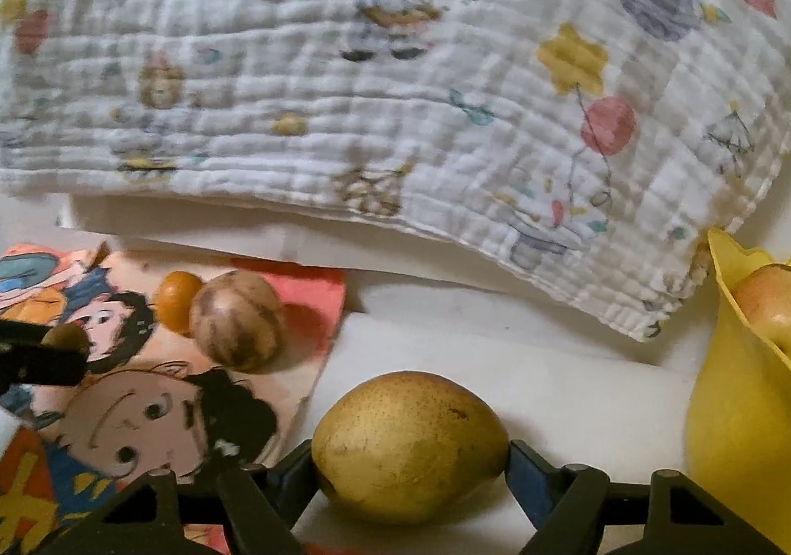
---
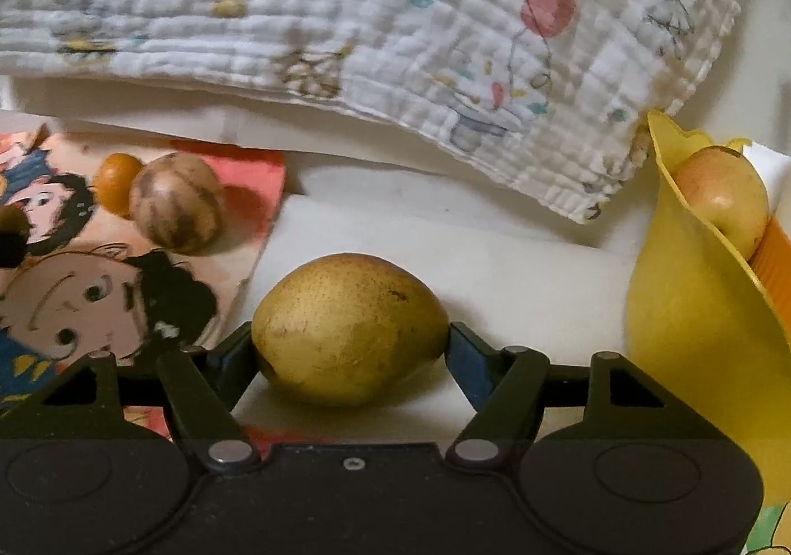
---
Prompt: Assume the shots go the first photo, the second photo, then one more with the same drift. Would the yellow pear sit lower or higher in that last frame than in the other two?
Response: higher

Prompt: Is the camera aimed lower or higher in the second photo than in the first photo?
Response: lower

